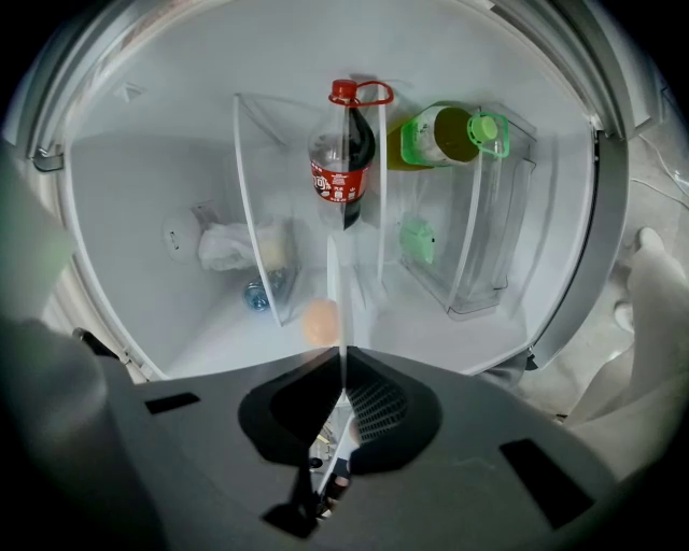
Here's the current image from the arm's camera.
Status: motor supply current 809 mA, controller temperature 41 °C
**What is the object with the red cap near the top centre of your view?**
A bottle of cola

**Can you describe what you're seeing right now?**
I'm looking with my gripper into an open fridge that holds a few items, including bottles, a plastic bag and a rounded orange-pink object, with part of a person visible off to the right.

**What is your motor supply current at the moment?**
My motor supply current is 809 mA.

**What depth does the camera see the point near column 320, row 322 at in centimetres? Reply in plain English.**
It's 13.7 cm away.

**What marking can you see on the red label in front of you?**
The red label has white lettering on it.

